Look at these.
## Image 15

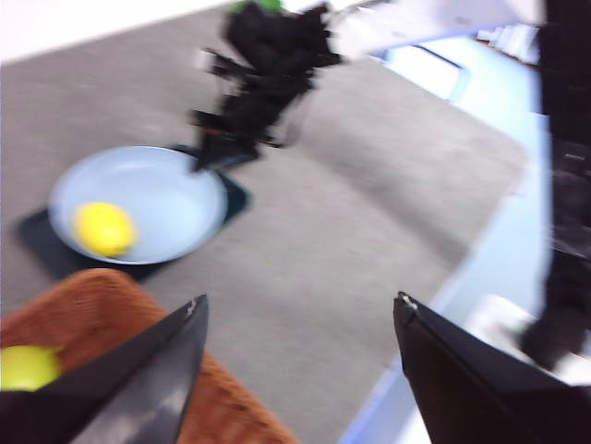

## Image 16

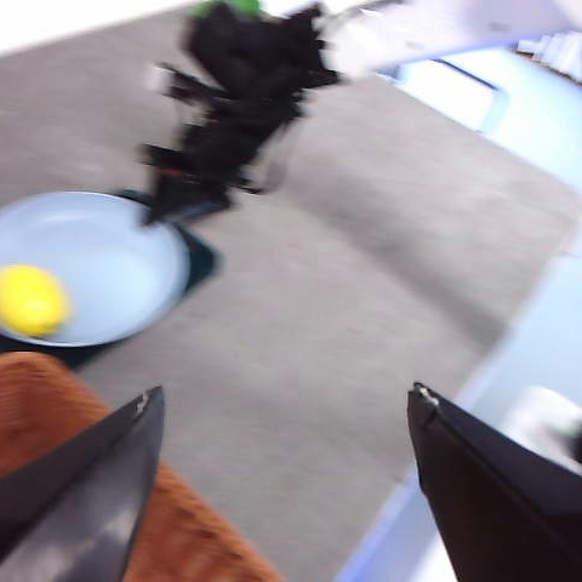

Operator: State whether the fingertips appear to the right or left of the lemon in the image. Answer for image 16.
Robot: Right.
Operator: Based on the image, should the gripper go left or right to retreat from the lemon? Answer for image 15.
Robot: Right.
